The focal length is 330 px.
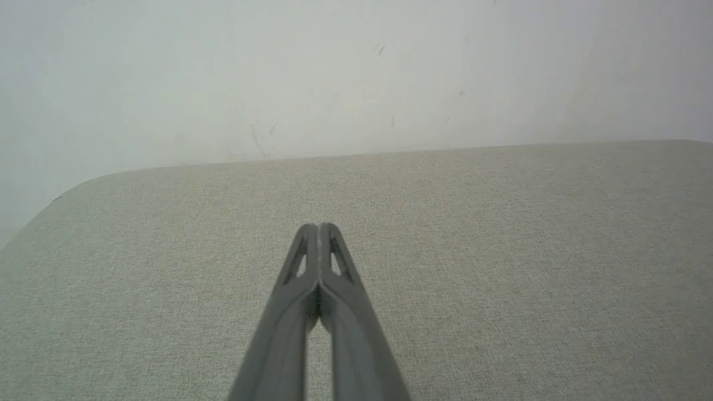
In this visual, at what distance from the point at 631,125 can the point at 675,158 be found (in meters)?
0.289

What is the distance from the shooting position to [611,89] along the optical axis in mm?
641

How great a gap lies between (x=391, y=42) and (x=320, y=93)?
0.147 m

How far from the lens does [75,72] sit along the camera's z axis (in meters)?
0.501

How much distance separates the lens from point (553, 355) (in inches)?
9.09

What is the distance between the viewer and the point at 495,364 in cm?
22.6

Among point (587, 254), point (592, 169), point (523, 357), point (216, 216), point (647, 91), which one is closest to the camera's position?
point (523, 357)

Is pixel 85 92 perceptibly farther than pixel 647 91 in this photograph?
No

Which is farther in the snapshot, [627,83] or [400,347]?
[627,83]

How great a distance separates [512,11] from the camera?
533 mm

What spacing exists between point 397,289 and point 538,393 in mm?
109

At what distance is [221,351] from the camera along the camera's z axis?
231mm

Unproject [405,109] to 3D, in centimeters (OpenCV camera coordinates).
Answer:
(9.0, -16.9, 61.7)

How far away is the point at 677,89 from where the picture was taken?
65.8 cm

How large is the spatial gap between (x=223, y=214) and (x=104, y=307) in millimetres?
138

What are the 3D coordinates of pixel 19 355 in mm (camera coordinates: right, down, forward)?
(-266, 124, 229)

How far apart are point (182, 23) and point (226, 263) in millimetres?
417

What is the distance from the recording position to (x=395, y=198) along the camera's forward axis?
36.9cm

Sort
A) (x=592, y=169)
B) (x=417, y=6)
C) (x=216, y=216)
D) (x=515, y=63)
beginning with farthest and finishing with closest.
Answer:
(x=515, y=63), (x=417, y=6), (x=592, y=169), (x=216, y=216)

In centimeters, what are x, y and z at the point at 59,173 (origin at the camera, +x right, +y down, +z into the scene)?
(-61.5, -5.5, 61.2)

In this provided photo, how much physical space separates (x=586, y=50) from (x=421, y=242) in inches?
21.30

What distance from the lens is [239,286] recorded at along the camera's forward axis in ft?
0.901
